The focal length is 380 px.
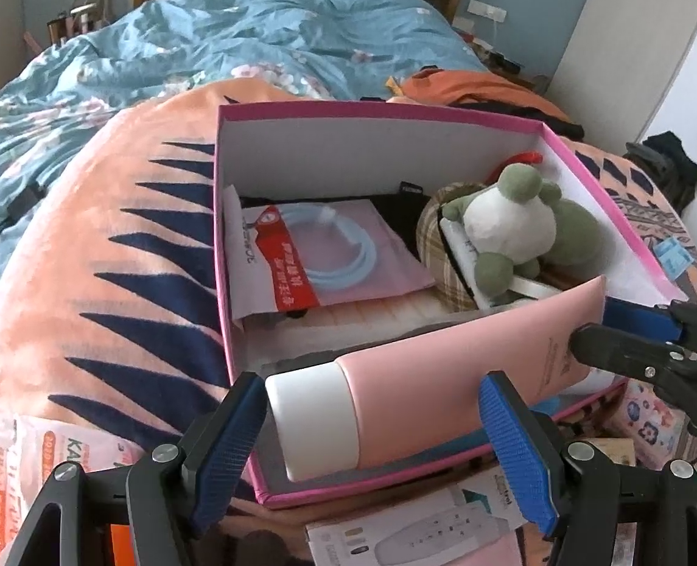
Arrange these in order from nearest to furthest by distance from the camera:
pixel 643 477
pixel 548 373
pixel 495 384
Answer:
pixel 643 477 < pixel 495 384 < pixel 548 373

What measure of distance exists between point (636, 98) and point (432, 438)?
86.36 inches

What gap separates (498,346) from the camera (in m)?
0.126

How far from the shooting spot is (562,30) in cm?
173.0

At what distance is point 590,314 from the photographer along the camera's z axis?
147 mm

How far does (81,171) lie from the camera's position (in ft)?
1.061

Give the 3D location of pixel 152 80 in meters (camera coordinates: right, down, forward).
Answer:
(-0.478, -0.479, 0.716)

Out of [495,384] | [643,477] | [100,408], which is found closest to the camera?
[643,477]

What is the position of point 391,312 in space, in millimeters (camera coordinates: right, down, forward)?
(29, 20, 254)

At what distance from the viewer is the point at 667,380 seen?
0.344ft

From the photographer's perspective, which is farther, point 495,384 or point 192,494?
point 495,384

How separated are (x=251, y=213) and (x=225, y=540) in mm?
214

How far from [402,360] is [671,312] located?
0.531 feet

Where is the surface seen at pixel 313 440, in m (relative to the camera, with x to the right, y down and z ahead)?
(-0.010, 0.045, 0.101)

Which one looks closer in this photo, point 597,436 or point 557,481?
point 557,481

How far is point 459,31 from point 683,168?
144.7 centimetres

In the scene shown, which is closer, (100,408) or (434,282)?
(100,408)

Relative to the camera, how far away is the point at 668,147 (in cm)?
114.7

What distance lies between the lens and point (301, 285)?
0.755 ft

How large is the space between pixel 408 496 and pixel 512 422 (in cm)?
13.2

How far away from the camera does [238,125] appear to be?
0.246 metres

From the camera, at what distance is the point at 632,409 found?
0.226 m

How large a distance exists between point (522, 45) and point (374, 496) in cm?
256.2
